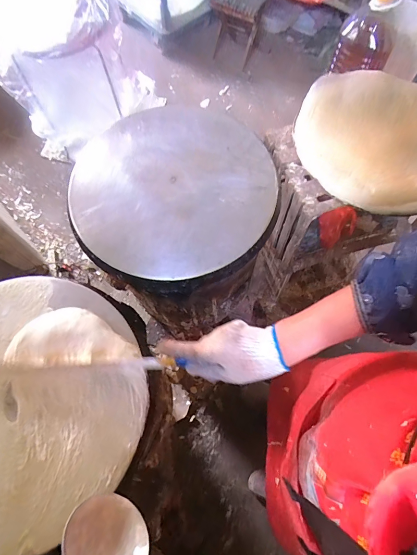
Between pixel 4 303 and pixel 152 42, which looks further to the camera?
pixel 152 42

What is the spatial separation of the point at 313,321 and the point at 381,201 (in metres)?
0.404

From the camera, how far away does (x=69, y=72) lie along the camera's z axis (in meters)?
0.981

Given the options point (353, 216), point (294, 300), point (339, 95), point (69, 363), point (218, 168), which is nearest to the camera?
point (69, 363)

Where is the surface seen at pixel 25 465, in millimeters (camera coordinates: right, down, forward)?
(-254, 262, 462)

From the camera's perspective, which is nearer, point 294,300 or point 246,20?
point 294,300

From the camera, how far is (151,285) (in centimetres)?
56.7

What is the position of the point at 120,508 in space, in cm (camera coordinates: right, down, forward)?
(-10.7, 28.1, 40.4)

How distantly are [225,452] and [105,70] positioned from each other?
132.9 centimetres

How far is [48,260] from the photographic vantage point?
4.938ft

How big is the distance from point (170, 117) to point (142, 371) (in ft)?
1.729

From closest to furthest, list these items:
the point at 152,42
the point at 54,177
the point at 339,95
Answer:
the point at 339,95
the point at 54,177
the point at 152,42

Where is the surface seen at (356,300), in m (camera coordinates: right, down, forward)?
(0.179, 0.027, 0.400)

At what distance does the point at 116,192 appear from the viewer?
0.625 m

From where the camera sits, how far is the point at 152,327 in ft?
2.995

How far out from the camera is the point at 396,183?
70.9 centimetres

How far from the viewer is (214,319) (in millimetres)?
895

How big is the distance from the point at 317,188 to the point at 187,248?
339mm

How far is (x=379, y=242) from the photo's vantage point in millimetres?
1012

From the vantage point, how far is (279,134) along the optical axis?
31.42 inches

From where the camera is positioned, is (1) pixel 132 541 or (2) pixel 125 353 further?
(2) pixel 125 353

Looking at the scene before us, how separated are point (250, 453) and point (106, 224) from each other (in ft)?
3.402

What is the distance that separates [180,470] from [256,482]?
0.269 m
